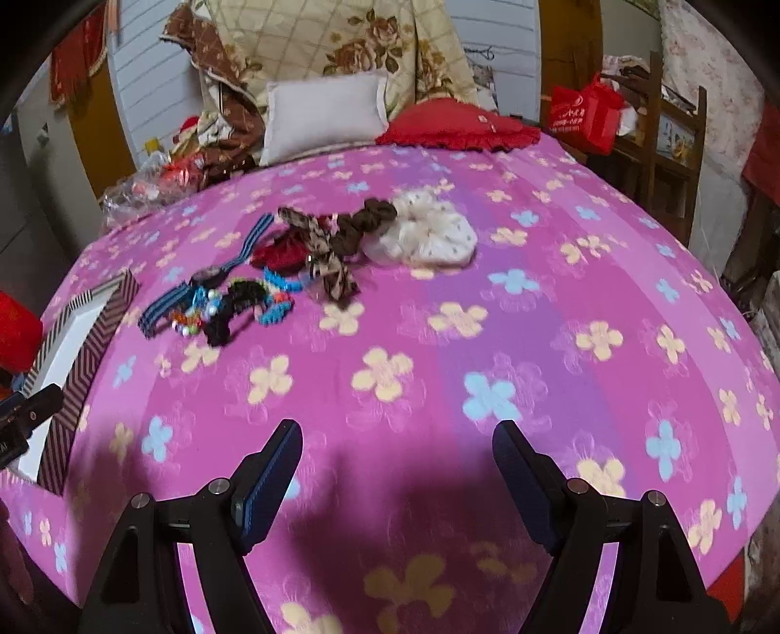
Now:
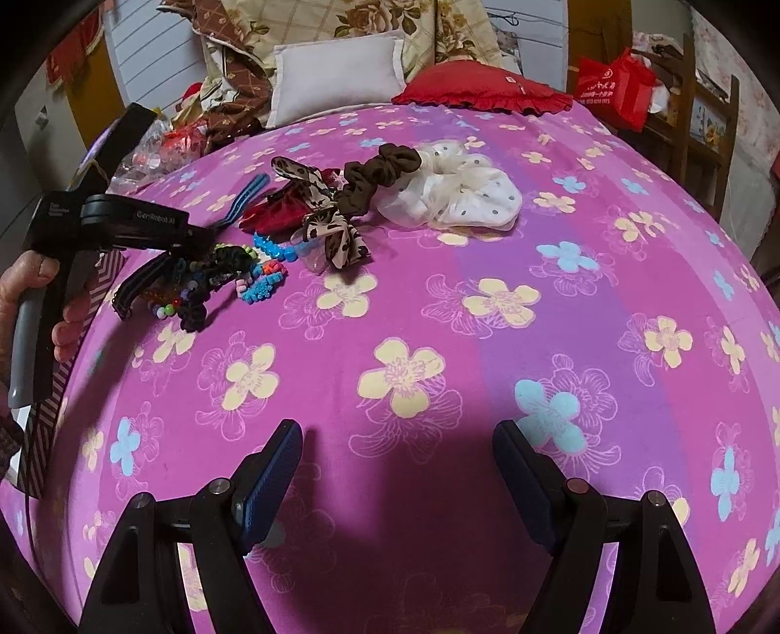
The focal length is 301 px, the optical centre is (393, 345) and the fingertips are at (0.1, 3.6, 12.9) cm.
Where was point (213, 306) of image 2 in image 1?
[235, 327]
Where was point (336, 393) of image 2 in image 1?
[335, 387]
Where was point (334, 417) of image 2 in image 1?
[335, 402]
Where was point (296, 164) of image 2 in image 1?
[298, 213]
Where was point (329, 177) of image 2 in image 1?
[324, 222]
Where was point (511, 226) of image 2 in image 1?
[468, 260]
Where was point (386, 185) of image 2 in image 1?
[370, 231]
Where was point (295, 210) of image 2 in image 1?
[298, 251]
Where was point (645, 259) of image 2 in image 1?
[584, 277]
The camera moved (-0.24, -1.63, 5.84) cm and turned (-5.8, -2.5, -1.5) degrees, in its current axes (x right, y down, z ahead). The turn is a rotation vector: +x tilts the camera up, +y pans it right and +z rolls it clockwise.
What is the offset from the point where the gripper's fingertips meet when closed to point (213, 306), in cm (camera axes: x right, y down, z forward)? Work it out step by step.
Match in image 1: (235, 327)
Lens distortion: too large to triangulate
Depth by eye ≈ 18.8 cm
Right of the camera ≈ -12.9 cm
Down from the camera ≈ -2.8 cm
Offset = (right, down, depth) − fingertips = (-12.9, -2.8, 18.8) − (0.1, 3.6, 12.9) = (-13.0, -6.4, 5.9) cm
Would the fingertips close on that exact spot? no
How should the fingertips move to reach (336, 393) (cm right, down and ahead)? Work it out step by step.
Match in image 1: (335, 387)
Lens distortion: small
Without the rotation = (335, 387) rotated by (5.8, 2.5, 1.5) degrees = (348, 355)
Parallax in y = 355 − 393 = -38 px
Pixels from centre = 355 − 345 = 10 px
Depth = (focal length × move down − pixels from centre × move ahead) ÷ parallax = (301 × (-1.63) − 10 × 5.84) ÷ (-38) = (-490.63 − 58.4) ÷ (-38) = -549.03 ÷ (-38) = 14.4 cm
Right of the camera = (x − centre x) × depth ÷ focal length = (336 − 393) × 14.4 ÷ 301 = -2.7 cm
Down from the camera = (y − centre y) × depth ÷ focal length = (393 − 345) × 14.4 ÷ 301 = 2.3 cm
Offset = (right, down, depth) − fingertips = (-2.7, 2.3, 14.4) − (0.1, 3.6, 12.9) = (-2.8, -1.3, 1.5) cm
Would the fingertips close on that exact spot? no
